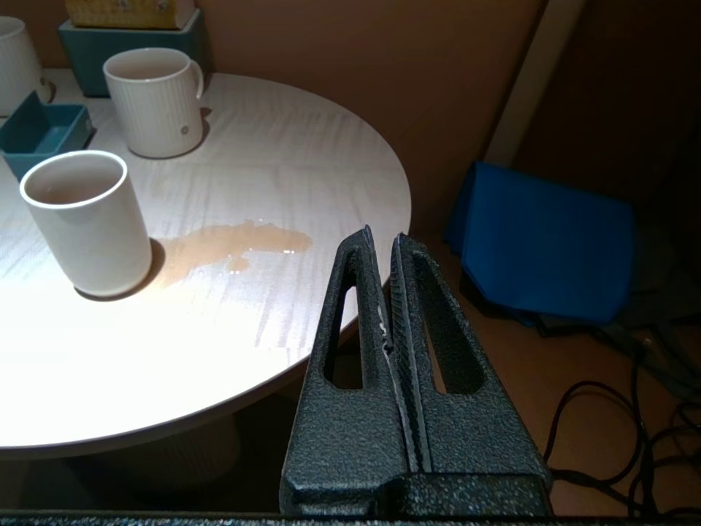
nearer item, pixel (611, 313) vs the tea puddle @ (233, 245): tea puddle @ (233, 245)
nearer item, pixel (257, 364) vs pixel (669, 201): pixel (257, 364)
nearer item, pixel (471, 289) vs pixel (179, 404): pixel (179, 404)
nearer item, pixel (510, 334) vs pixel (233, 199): pixel (233, 199)
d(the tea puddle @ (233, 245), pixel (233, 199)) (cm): 7
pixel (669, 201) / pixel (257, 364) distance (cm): 83
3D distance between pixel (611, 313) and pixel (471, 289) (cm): 22
